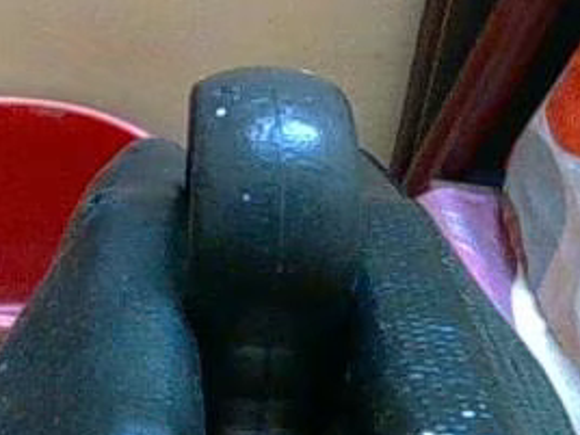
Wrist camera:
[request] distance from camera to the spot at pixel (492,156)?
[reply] Roughly 76.4 centimeters.
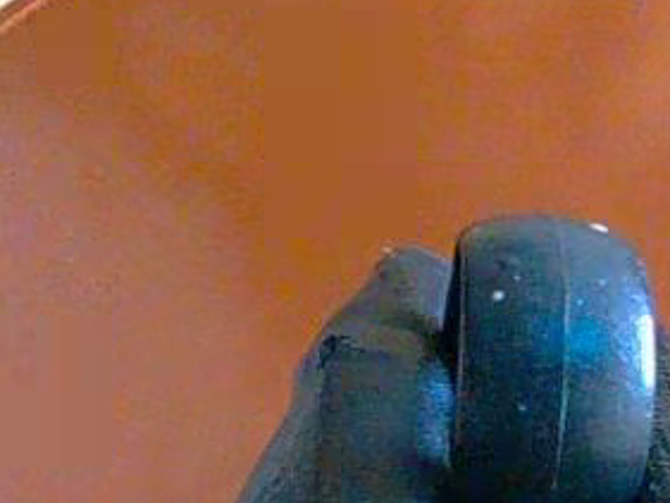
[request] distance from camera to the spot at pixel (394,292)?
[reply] Roughly 7.9 centimeters.
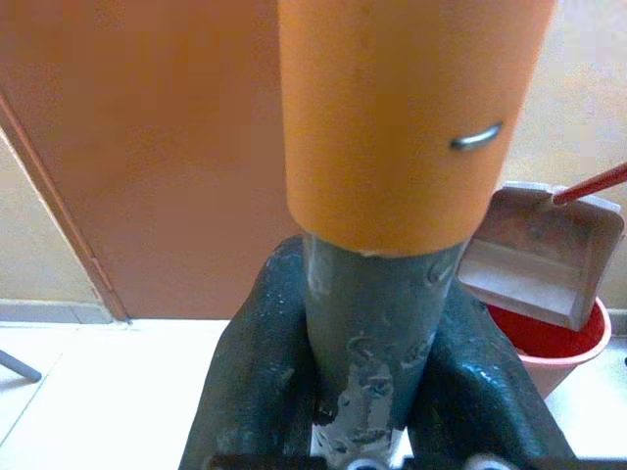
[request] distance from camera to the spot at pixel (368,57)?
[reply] Roughly 4.2 centimeters.
